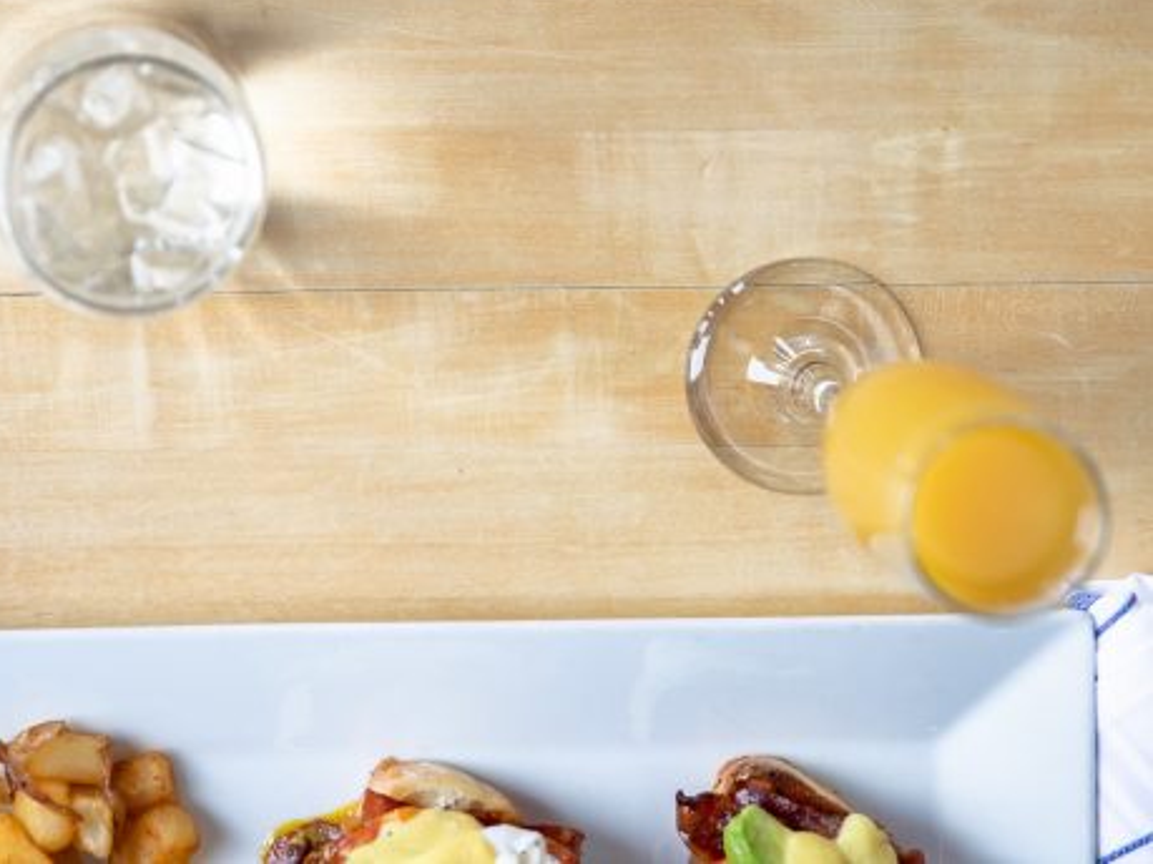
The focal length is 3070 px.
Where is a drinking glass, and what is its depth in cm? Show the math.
Position in the image: (893, 435)
Opposite edges: (712, 310), (1088, 571)
Size in the image = sqrt((1088 - 712)^2 + (571 - 310)^2) = 458 px
Real size: about 11.7 cm
Depth = focal length * real size / size in the image = 3070 * 11.7 / 458 = 78.4 cm
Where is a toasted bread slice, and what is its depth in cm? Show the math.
Position in the image: (440, 789)
Opposite edges: (373, 772), (518, 812)
Size in the image = sqrt((518 - 373)^2 + (812 - 772)^2) = 150 px
Real size: about 4.1 cm
Depth = focal length * real size / size in the image = 3070 * 4.1 / 150 = 83.9 cm
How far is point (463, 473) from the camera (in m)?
0.85
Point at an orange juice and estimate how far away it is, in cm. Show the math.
Position in the image: (960, 483)
Opposite edges: (837, 400), (1083, 568)
Size in the image = sqrt((1083 - 837)^2 + (568 - 400)^2) = 298 px
Real size: about 7.4 cm
Depth = focal length * real size / size in the image = 3070 * 7.4 / 298 = 76.2 cm
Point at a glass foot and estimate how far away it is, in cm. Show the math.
Position in the image: (787, 362)
Opposite edges: (717, 455), (860, 270)
Size in the image = sqrt((860 - 717)^2 + (455 - 270)^2) = 234 px
Real size: about 6.6 cm
Depth = focal length * real size / size in the image = 3070 * 6.6 / 234 = 86.6 cm
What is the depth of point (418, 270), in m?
0.85
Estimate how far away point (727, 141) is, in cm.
85.2
